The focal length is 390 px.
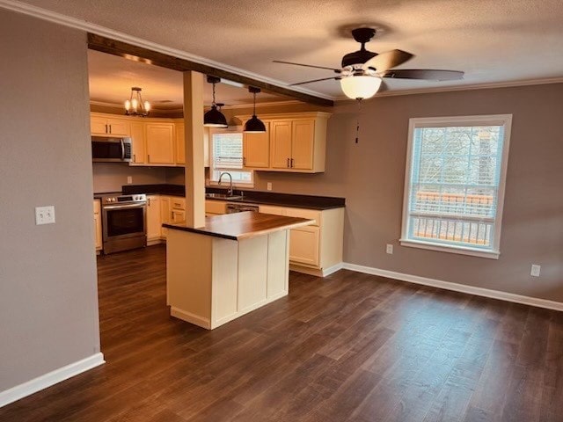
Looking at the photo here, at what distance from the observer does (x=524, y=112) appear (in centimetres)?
421

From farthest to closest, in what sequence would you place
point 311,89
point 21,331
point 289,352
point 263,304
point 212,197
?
1. point 212,197
2. point 311,89
3. point 263,304
4. point 289,352
5. point 21,331

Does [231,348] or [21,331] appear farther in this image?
[231,348]

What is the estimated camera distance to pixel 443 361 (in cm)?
307

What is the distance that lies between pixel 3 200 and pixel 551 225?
4.95 metres

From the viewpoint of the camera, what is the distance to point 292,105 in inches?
229

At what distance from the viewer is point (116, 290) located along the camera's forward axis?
4500 mm

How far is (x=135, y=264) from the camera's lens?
222 inches

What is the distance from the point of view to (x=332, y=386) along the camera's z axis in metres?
2.70

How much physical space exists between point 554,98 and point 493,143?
705 mm

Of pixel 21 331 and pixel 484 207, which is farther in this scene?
pixel 484 207

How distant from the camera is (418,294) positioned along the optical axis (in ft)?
15.2

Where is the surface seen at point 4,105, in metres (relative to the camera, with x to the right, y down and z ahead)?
(-1.64, -0.62, 2.29)

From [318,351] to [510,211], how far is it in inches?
111

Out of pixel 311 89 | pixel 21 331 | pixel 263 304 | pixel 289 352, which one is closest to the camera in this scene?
pixel 21 331

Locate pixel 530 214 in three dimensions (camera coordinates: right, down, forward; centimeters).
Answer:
(275, 4, 427)

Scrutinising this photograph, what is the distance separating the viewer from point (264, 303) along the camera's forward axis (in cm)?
415

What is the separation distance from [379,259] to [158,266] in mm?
3113

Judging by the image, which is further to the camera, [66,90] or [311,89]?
[311,89]

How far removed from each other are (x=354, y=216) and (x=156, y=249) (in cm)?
340

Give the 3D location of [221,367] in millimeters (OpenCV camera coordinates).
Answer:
(-454, 1177, 2910)

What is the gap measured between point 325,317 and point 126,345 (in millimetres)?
1857

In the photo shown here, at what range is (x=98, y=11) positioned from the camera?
7.95 feet
